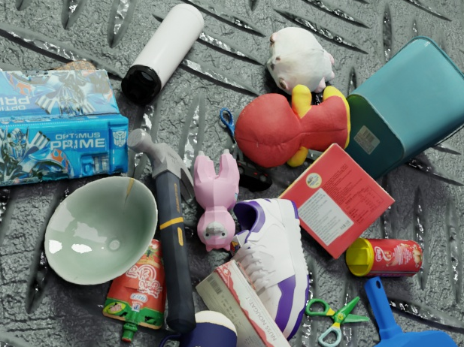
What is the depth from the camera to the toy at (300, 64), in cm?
134.4
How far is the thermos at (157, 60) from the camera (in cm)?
119.1
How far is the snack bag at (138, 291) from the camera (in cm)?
100.1
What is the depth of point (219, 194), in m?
1.051
